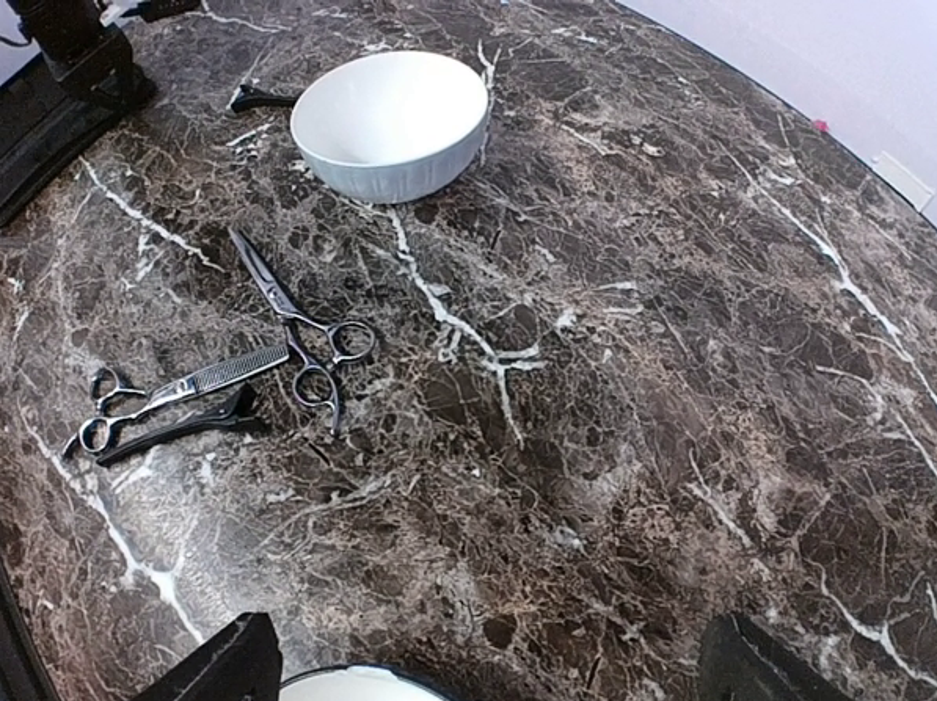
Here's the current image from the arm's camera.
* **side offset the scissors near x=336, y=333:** Left 9cm.
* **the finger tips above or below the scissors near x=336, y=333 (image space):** Below.
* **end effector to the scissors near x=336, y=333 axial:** 22cm.
